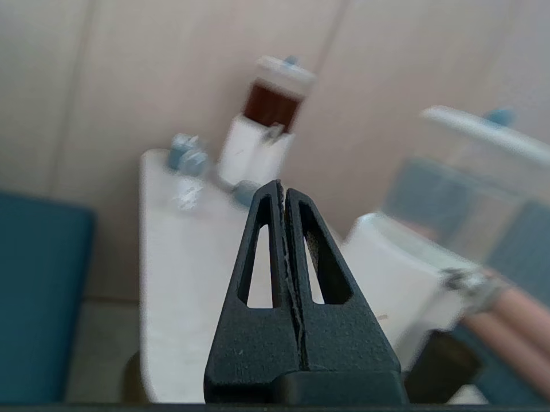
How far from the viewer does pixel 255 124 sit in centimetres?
122.9

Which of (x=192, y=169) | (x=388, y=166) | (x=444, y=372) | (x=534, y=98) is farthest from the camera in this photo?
(x=388, y=166)

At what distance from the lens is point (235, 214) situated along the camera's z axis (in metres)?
1.103

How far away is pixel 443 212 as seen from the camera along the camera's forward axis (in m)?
0.558

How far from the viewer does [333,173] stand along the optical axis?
177.1 cm

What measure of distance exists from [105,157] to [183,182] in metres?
0.593

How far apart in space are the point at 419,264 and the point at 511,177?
0.171 m

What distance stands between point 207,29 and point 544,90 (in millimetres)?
1302

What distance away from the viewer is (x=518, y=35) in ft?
5.383

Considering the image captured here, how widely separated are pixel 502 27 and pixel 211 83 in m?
1.327

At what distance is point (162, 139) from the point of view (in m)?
1.422

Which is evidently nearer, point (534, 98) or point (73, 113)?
point (73, 113)

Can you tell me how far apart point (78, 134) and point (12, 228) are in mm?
405

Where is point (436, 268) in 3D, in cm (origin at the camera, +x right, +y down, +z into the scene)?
(23.9, 9.3, 57.1)

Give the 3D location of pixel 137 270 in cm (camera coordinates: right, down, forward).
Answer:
(-62.2, 29.3, 164.1)

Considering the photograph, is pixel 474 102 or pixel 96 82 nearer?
pixel 96 82

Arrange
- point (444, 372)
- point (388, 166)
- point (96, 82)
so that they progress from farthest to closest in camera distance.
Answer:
point (388, 166)
point (96, 82)
point (444, 372)

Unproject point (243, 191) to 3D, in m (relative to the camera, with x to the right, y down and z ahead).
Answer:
(-0.100, -0.047, 1.185)

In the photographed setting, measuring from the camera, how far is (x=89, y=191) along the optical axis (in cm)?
141.6

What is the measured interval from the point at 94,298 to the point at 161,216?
0.993 meters

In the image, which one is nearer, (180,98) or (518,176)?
(518,176)

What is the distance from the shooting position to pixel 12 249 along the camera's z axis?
1007 mm

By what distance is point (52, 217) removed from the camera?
1.231 m
